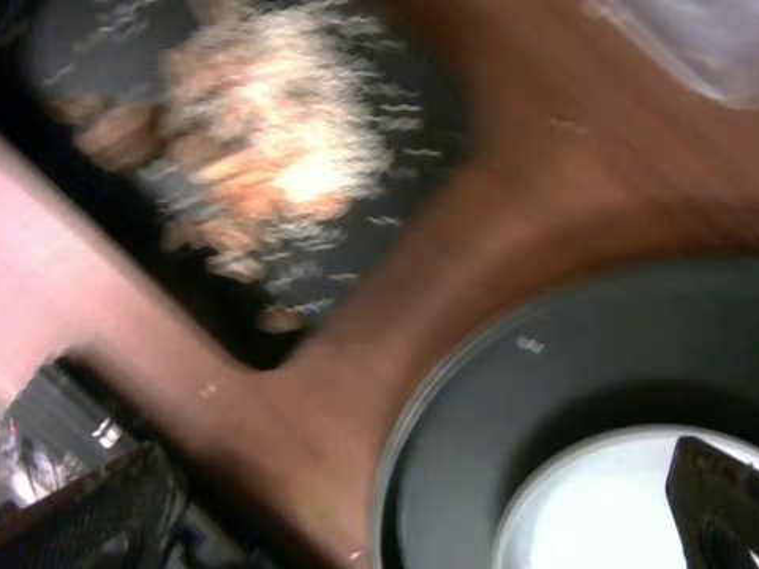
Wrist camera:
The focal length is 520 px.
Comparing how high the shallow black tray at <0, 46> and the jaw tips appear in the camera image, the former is higher.
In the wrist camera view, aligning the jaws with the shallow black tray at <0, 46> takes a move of 253 millimeters to the left and 67 millimeters up.
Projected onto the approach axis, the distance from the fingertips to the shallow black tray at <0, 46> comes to 263 millimeters.
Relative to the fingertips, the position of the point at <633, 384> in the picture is higher.
